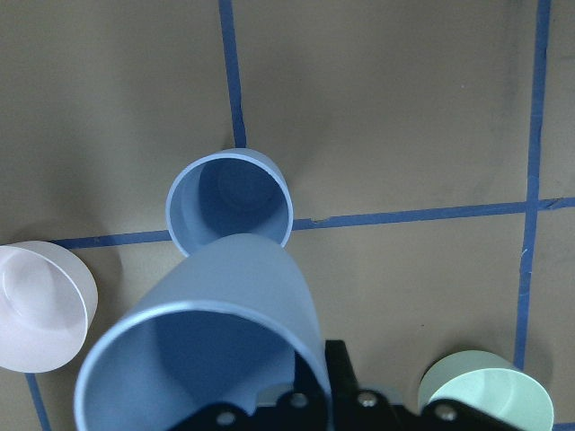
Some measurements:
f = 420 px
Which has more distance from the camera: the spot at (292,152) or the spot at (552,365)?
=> The spot at (552,365)
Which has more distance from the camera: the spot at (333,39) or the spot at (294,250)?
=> The spot at (294,250)
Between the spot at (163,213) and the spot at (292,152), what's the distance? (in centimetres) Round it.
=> ~13 centimetres
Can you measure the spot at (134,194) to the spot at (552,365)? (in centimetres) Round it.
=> ~43 centimetres
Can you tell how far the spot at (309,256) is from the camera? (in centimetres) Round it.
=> ~38 centimetres
